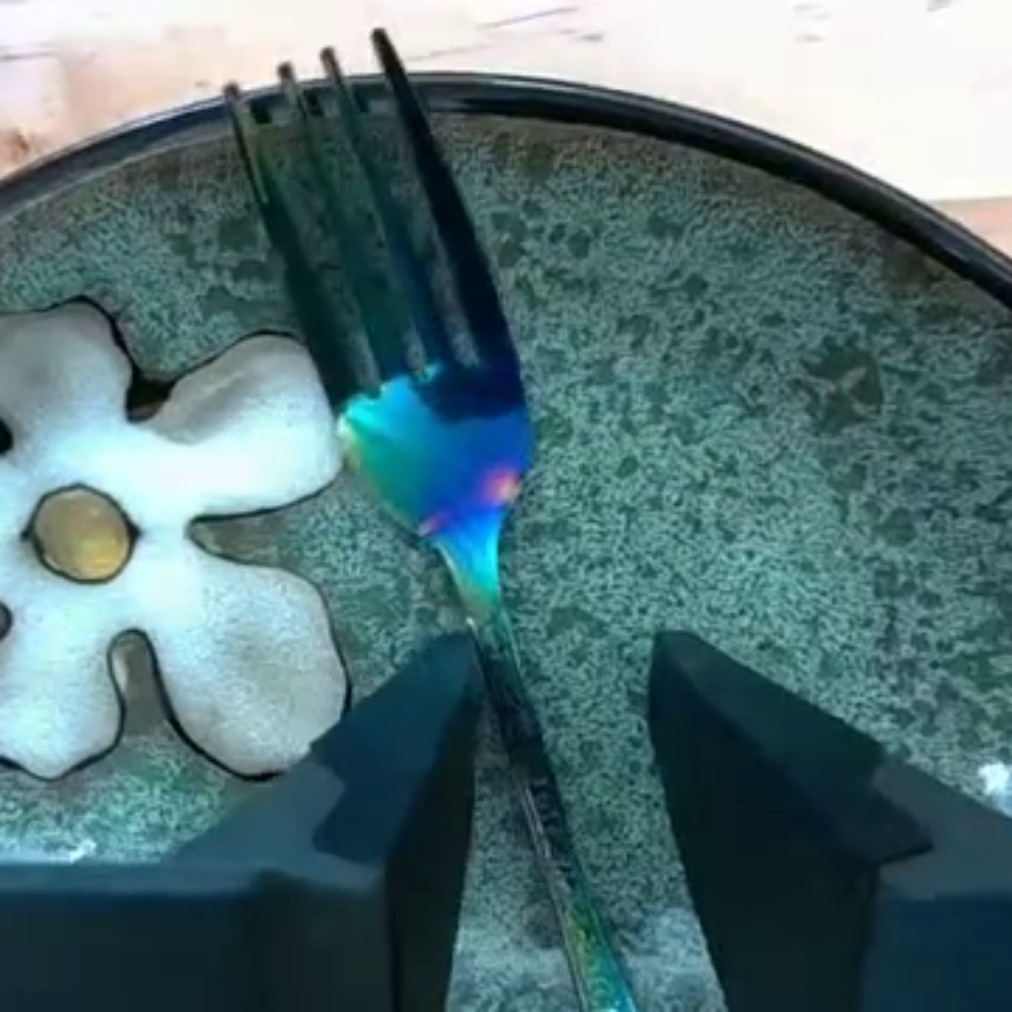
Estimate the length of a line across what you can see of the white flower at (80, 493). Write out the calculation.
True span ≈ 5.6 cm
Endpoints: (78, 304), (84, 760)
Span in the image = √((84 − 78)² + (760 − 304)²) = 456 px
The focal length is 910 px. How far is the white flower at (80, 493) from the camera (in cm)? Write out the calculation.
Depth = focal length × true span ÷ span in the image = 910 × 5.6 ÷ 456 = 11.2 cm
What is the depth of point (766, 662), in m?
0.106
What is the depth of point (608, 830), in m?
0.108
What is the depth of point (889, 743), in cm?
10.5
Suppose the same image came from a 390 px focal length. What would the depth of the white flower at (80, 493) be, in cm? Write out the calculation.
Depth = focal length × true span ÷ span in the image = 390 × 5.6 ÷ 456 = 4.8 cm
